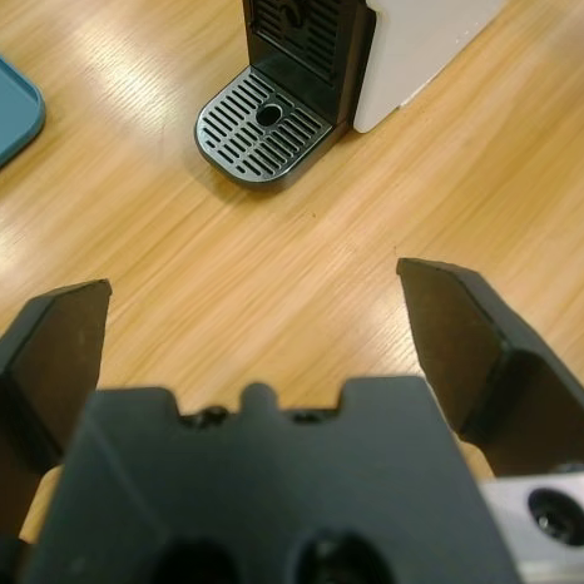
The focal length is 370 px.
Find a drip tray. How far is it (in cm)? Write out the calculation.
Location: (258, 133)
Edge pixels: (226, 174), (287, 93)
Apparent size = sqrt((287 - 226)^2 + (174 - 93)^2) = 101 px
Physical size: about 7.5 cm
Depth = focal length * physical size / apparent size = 370 * 7.5 / 101 = 27.5 cm
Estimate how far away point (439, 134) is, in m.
0.28
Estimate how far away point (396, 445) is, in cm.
5.0
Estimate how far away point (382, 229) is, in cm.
26.3
